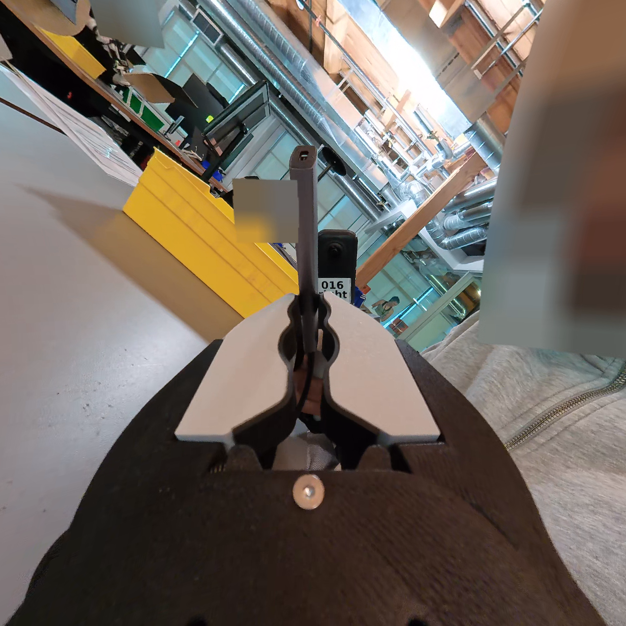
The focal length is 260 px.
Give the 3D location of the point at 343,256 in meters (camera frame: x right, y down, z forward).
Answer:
(0.032, -0.060, 0.278)

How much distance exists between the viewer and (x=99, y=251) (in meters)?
0.27

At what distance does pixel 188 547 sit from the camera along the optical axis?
0.04 m

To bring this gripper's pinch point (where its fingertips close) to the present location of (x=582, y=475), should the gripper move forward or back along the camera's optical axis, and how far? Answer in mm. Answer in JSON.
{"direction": "forward", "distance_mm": 27}

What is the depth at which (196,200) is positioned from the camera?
14.69 inches

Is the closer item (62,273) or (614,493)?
(614,493)

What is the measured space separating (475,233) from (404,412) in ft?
13.41

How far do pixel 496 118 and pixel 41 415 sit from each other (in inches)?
150.56

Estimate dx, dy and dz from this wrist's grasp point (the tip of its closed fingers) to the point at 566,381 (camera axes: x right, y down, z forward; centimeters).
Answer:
(21.9, 6.8, 8.0)

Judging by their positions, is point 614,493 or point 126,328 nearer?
point 614,493

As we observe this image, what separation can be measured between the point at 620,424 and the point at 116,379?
340 millimetres

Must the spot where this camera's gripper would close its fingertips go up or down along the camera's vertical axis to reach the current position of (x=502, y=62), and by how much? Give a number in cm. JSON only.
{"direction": "up", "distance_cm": 238.1}

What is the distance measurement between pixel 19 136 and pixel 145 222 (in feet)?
0.51

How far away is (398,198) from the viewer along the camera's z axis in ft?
15.95

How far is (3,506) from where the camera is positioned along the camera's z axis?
9.7 cm

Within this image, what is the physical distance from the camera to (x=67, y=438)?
0.417 feet

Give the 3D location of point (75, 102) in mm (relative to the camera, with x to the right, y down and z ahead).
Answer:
(-1764, -1564, 1948)

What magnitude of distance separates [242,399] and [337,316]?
5.0 centimetres

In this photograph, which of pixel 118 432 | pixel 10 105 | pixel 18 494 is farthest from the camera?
pixel 10 105

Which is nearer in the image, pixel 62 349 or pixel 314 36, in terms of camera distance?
pixel 62 349

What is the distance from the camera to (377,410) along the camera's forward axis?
0.227 ft

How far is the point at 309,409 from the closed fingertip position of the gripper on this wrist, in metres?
0.14

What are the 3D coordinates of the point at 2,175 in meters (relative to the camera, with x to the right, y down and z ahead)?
(-0.285, -0.126, 0.241)

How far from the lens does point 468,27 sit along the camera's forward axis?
2.48 metres

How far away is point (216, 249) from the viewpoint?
1.290 feet

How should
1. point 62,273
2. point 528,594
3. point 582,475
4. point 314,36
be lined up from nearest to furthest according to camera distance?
point 528,594
point 582,475
point 62,273
point 314,36

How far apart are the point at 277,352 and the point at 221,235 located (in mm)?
347
